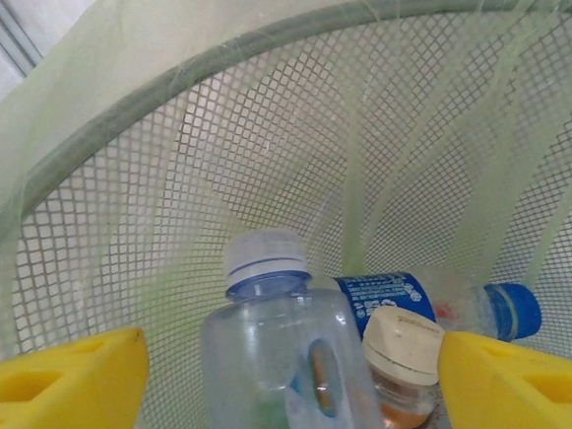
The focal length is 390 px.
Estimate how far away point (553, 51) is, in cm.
13.2
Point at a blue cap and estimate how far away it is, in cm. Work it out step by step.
Position in the image: (513, 301)
Endpoints: (508, 283), (522, 337)
Span in pixels = √((522 - 508)² + (337 - 283)²) = 56 px
Physical span ≈ 2.9 cm
Depth = focal length · physical span / span in pixels = 390 · 2.9 / 56 = 20.2 cm
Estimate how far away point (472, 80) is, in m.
0.15
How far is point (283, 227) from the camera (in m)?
0.17
